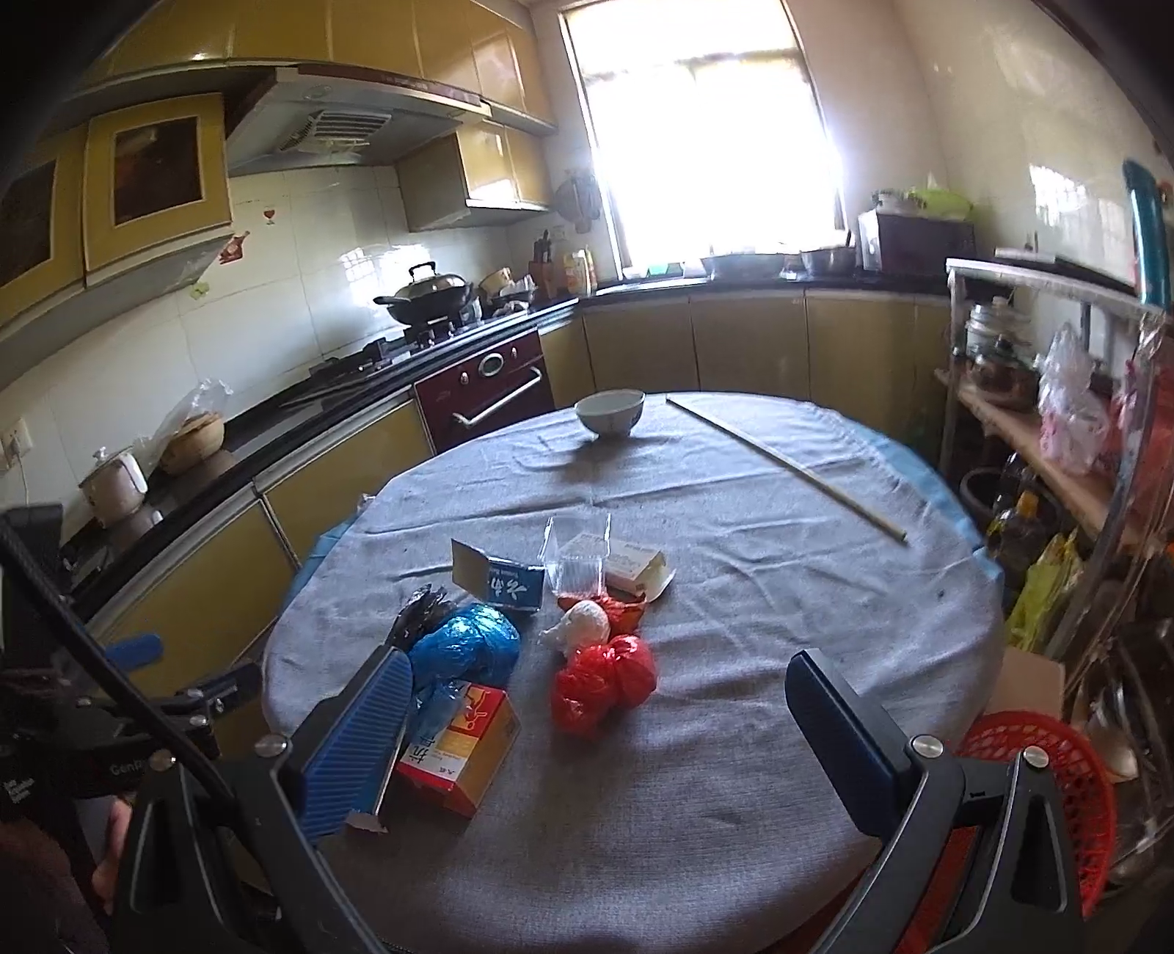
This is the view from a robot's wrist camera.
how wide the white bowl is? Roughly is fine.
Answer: 104 mm
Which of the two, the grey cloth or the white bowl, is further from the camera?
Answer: the white bowl
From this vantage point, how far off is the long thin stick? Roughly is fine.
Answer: 508 mm
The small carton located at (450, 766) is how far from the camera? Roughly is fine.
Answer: 232 mm
